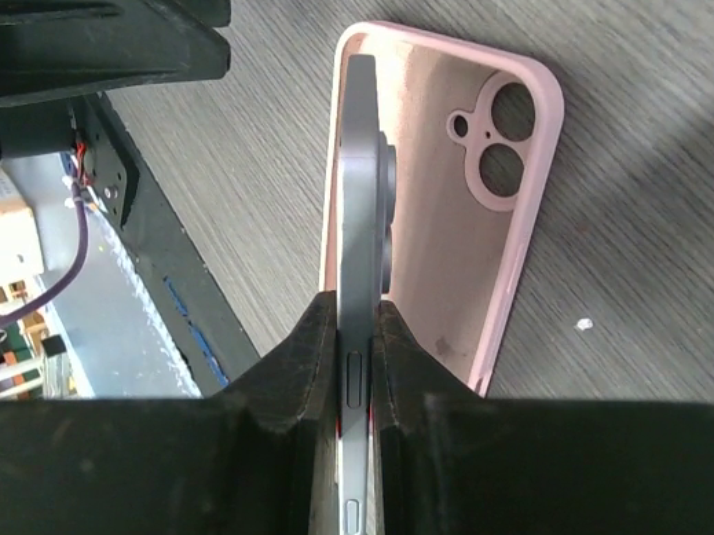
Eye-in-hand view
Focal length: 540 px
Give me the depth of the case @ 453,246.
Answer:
7.2in
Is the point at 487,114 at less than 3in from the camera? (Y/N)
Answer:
N
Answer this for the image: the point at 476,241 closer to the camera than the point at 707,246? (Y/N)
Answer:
N
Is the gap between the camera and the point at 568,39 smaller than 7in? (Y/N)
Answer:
Y
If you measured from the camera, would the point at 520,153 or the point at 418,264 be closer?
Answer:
The point at 520,153
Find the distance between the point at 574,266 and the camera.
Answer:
6.0in
